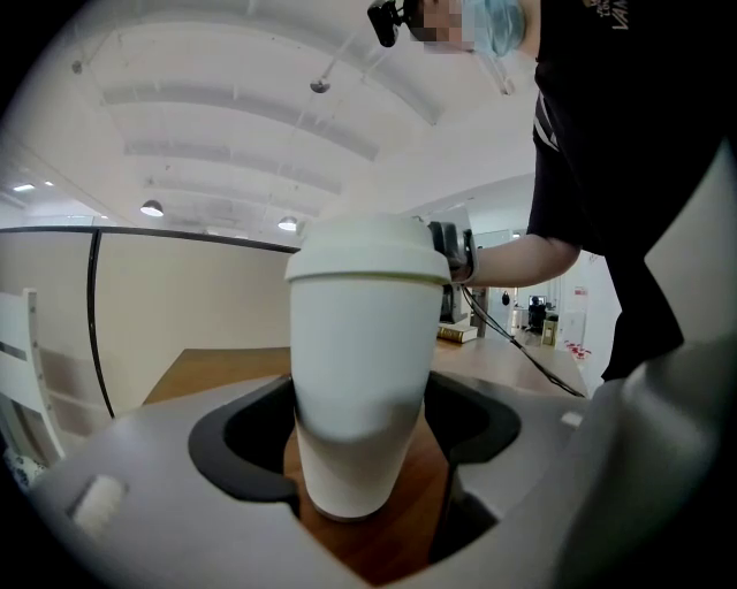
[request] Please compare the tall white tapered bottle at 351,391 and the point at 217,330 and say which is nearer to the camera.
[reply] The tall white tapered bottle at 351,391.
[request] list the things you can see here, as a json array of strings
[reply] ["white cup with lid", "gripper jaws", "wooden tabletop", "person in black shirt", "face mask", "white chair", "partition wall", "ceiling lamps", "cables", "book"]
[request] How much larger is the depth of the point at 431,435 than that of the point at 394,287 in inches? No need to be exact.
[reply] 4 inches.
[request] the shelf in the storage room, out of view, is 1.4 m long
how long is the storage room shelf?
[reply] the storage room shelf is 1.4 m long.
[request] What distance is there between the white domed plastic lid at 369,253 and the tall white tapered bottle at 351,391 in inches? No need to be exact.
[reply] 2 inches.
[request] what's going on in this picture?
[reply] a white lidded cup stands on a wooden surface between the dark jaws of a gripper, while a person in a black shirt and face mask stands at the right in a bright room with a white ceiling.
